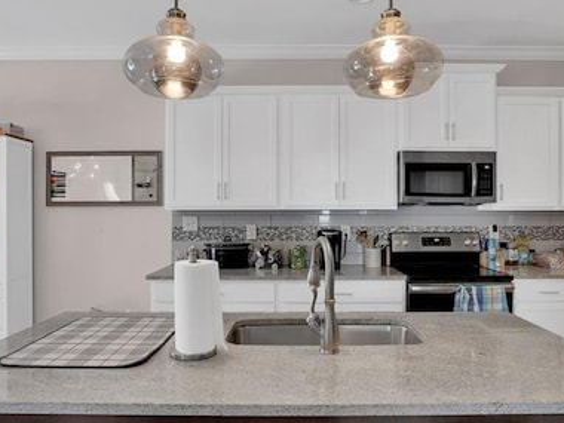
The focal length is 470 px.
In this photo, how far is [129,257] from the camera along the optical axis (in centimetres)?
388

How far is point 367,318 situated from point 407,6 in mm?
2075

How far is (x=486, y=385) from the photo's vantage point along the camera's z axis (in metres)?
1.18

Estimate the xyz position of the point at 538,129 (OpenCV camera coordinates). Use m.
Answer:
(1.91, -0.61, 3.44)

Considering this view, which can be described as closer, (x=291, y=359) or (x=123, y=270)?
(x=291, y=359)

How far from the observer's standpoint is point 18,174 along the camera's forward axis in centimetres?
366

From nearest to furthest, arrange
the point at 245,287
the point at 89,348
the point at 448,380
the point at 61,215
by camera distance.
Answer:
1. the point at 448,380
2. the point at 89,348
3. the point at 245,287
4. the point at 61,215

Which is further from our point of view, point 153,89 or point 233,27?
point 233,27

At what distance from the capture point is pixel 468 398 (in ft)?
3.60

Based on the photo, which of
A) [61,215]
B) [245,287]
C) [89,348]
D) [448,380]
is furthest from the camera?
[61,215]

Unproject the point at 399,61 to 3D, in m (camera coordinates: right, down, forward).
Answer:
(0.39, -0.49, 1.53)

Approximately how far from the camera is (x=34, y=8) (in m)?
3.03

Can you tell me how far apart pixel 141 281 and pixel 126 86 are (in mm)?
1583

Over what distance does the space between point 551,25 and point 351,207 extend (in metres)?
1.90

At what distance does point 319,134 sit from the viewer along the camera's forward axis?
3.40 meters

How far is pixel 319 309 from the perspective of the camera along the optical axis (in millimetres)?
2859

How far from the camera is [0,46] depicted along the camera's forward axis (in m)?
3.76

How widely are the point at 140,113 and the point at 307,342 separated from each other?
8.77 feet

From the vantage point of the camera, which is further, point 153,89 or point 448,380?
point 153,89

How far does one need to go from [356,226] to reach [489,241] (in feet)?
3.38

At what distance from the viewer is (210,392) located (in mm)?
1157

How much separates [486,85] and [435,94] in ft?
1.25

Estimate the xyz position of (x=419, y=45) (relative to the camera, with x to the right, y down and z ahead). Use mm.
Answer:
(447, -540, 1505)
